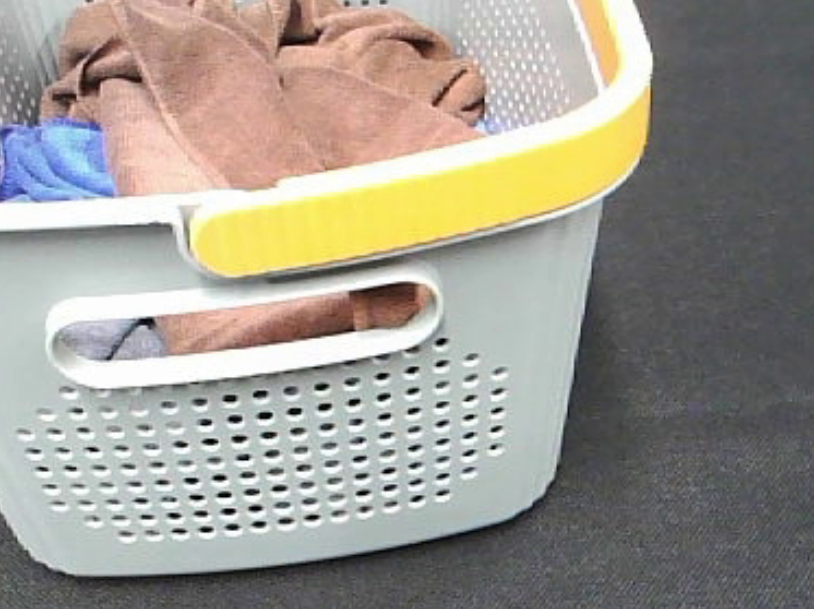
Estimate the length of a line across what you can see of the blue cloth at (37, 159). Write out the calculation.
True size ≈ 5.2 cm
Opposite edges: (0, 161), (106, 158)
Size in the image = √((106 − 0)² + (161 − 158)²) = 106 px
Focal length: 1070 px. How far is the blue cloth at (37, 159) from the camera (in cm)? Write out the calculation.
Distance = focal length × true size / size in the image = 1070 × 5.2 / 106 = 52.5 cm
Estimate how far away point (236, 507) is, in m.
0.401
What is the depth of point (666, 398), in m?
0.491
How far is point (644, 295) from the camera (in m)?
0.537
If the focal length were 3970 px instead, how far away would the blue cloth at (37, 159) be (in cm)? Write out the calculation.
Distance = focal length × true size / size in the image = 3970 × 5.2 / 106 = 194.8 cm
